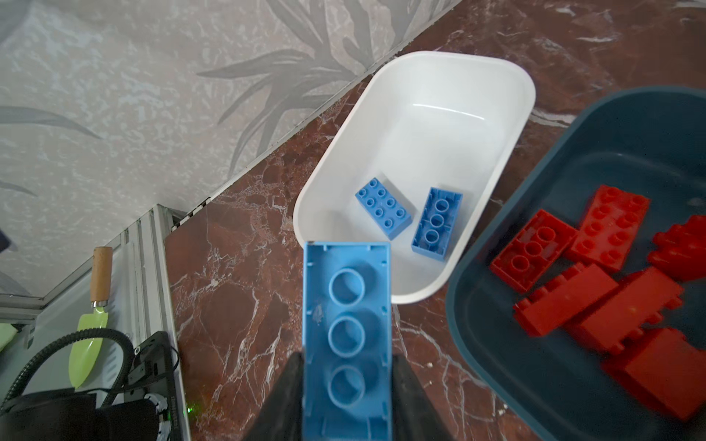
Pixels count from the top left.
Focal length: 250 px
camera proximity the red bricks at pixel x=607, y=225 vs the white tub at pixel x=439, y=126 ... the red bricks
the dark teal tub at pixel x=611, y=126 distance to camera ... 0.212 m
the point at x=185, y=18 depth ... 0.304 m
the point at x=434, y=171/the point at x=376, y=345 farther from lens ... the point at x=434, y=171
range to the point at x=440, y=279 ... 0.187 m
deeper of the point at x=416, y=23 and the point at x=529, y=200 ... the point at x=416, y=23
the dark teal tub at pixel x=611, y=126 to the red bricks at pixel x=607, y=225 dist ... 0.081 m
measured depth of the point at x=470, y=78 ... 0.264 m
